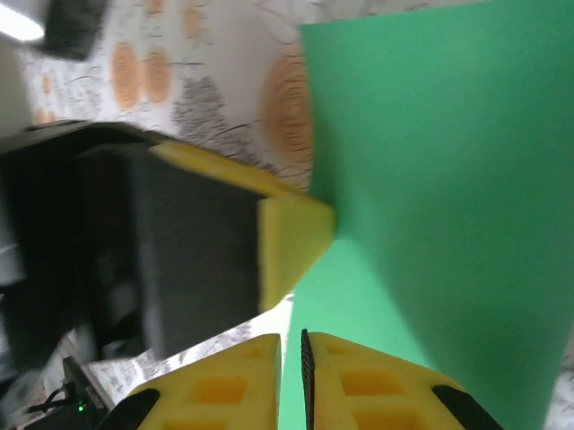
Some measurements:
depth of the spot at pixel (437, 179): 10.0 cm
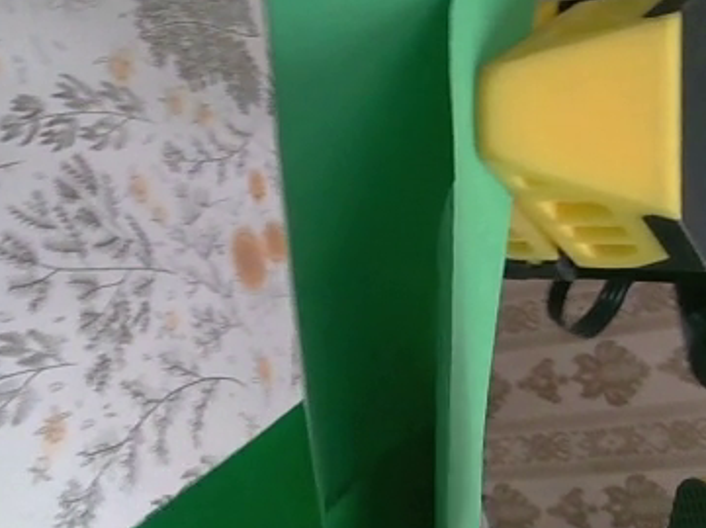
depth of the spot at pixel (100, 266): 33.4 cm
